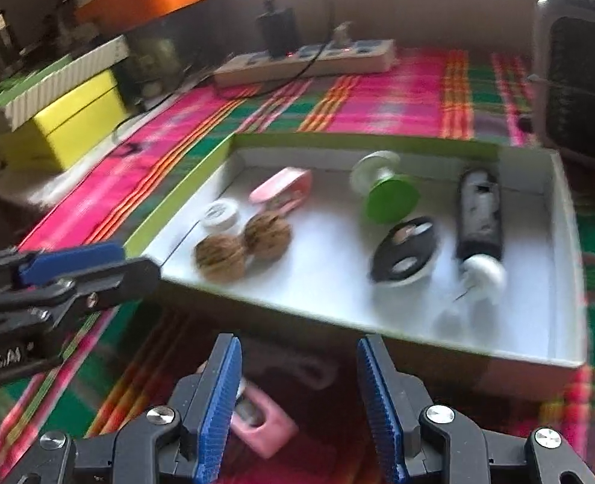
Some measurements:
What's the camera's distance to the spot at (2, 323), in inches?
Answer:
About 3.3 in
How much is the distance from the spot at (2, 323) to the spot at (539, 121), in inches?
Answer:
About 12.8 in
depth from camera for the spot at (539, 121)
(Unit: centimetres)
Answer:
About 22.3 cm
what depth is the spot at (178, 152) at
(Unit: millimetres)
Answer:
About 372 mm
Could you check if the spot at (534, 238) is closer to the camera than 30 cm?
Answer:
Yes
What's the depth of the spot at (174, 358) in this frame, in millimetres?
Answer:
About 188 mm
